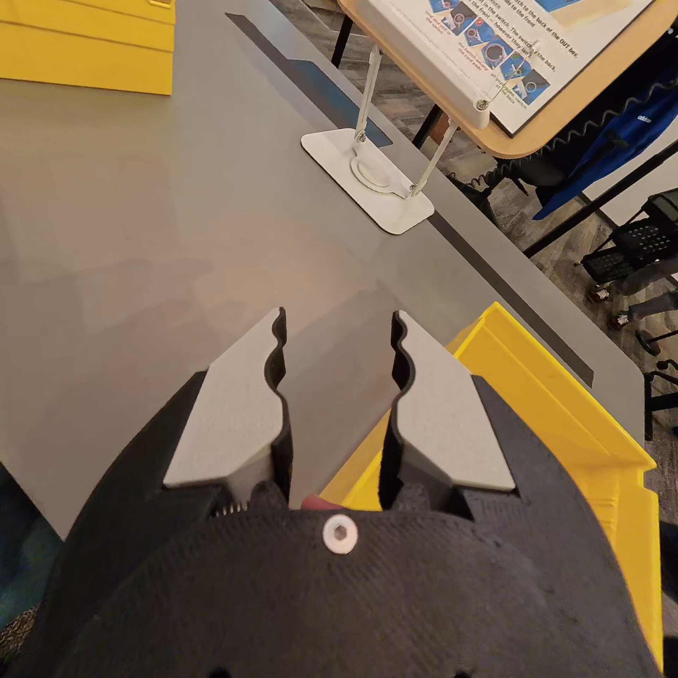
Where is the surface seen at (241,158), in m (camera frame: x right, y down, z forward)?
(-0.133, -0.245, 0.386)

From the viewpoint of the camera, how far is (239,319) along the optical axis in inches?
11.04

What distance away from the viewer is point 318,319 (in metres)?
0.319

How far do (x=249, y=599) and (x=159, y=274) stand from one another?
292 millimetres

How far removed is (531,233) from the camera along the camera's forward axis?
244.7 cm

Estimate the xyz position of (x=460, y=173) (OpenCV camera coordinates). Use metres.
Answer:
(1.031, -1.399, 2.411)

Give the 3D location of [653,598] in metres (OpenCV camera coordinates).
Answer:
(0.218, 0.179, 0.197)

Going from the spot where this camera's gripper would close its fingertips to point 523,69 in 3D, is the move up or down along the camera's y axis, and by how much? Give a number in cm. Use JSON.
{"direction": "up", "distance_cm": 28.7}

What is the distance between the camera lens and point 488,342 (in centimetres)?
30.5

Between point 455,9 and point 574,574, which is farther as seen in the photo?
point 455,9

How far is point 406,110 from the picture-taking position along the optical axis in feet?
8.306

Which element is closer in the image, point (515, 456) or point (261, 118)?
point (515, 456)

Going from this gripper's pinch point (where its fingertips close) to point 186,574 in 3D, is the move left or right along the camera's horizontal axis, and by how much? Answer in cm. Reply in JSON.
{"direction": "left", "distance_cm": 2.4}

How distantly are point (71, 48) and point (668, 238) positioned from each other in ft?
10.069

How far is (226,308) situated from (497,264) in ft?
1.624

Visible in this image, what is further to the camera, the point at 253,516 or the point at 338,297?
the point at 338,297

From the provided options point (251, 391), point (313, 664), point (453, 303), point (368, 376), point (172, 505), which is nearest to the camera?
point (313, 664)

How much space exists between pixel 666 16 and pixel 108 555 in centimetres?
58.8

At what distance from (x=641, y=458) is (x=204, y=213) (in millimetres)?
508

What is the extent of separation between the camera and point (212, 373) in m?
0.091

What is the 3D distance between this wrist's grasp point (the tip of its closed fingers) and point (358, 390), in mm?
163

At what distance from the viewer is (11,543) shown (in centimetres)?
20.5

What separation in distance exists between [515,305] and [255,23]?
76.0 cm

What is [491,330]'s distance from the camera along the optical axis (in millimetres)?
297

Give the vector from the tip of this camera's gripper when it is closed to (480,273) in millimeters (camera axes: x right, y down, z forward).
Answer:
(247, -100, 346)

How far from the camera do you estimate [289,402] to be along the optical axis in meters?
0.264

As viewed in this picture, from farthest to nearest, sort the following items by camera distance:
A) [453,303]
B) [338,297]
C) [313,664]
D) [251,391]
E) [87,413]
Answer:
1. [453,303]
2. [338,297]
3. [87,413]
4. [251,391]
5. [313,664]
